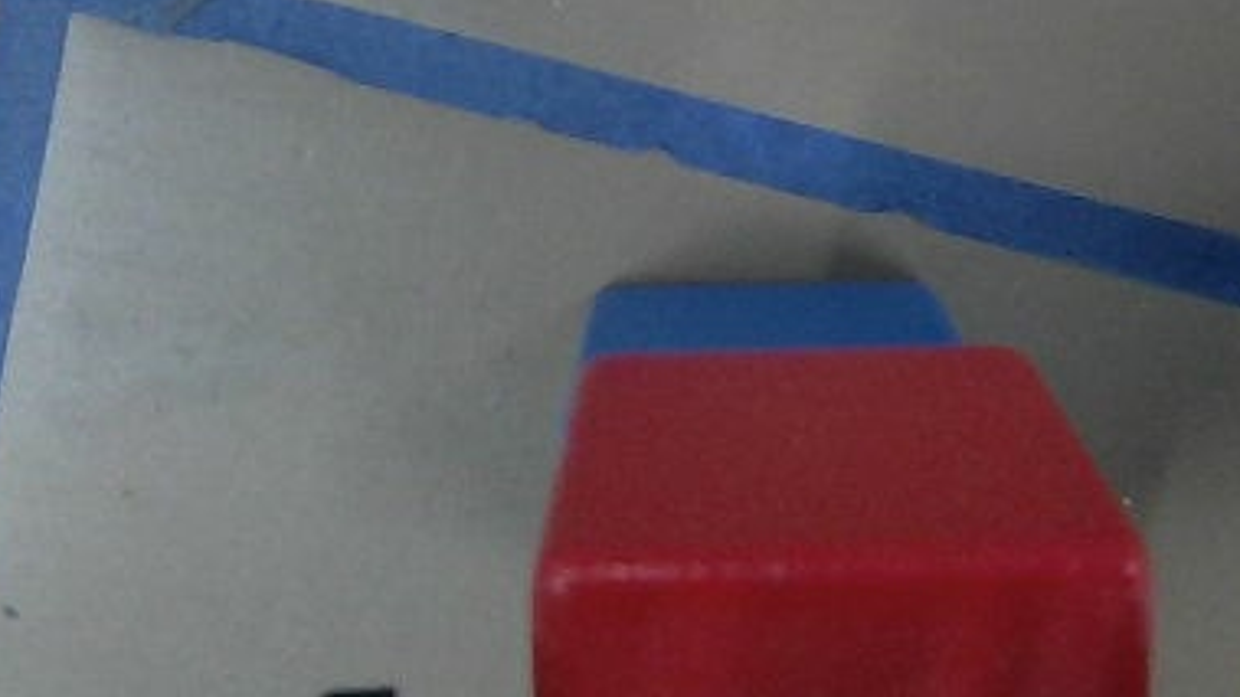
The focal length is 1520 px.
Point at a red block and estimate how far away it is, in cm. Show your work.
Position in the image: (842, 656)
Endpoints: (534, 621), (1150, 621)
Apparent span = 1150 - 534 = 616 px
Physical span: about 4.9 cm
Depth = focal length * physical span / apparent span = 1520 * 4.9 / 616 = 12.1 cm
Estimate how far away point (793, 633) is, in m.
0.122
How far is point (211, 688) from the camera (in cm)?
22.8
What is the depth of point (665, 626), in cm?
12.1
